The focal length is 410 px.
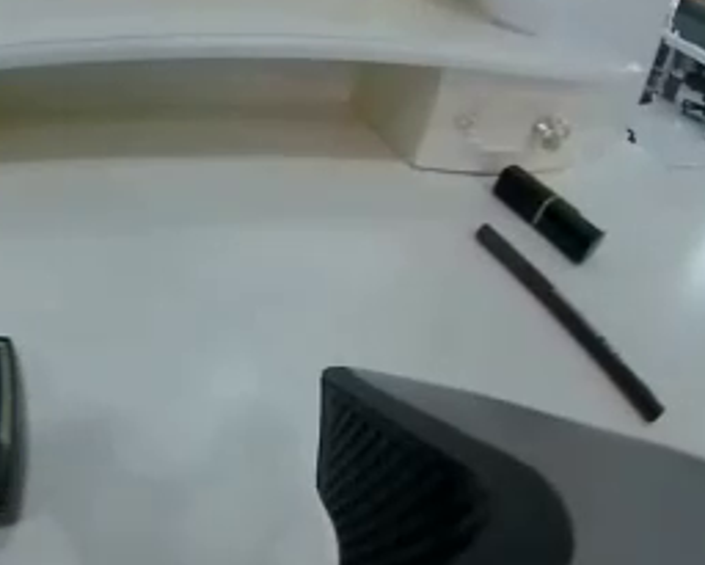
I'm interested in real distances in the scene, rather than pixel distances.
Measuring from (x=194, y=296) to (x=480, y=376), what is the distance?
127 mm

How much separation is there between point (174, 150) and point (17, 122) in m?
0.13

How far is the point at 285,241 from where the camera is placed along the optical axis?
0.22 metres

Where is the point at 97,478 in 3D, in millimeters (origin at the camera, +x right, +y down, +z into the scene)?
(-74, 69, 119)

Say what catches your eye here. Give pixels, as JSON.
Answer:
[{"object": "pencil", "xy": [571, 323]}]

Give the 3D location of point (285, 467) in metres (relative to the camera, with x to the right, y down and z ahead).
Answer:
(-0.019, 0.063, 0.145)

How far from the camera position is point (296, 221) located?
22.8cm

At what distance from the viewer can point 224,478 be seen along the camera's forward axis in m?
0.14

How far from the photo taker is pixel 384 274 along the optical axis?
22.0cm

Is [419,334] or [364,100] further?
[364,100]

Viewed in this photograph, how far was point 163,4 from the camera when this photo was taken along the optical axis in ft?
0.74

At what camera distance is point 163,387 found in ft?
0.48

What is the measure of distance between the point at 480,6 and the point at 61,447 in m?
0.37

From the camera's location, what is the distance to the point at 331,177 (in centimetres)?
26.5

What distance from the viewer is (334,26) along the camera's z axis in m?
0.21

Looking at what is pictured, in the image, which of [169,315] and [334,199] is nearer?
[169,315]

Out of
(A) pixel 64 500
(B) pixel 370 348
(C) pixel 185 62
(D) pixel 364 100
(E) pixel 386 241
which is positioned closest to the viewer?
(A) pixel 64 500

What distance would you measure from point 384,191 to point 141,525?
21.7 centimetres
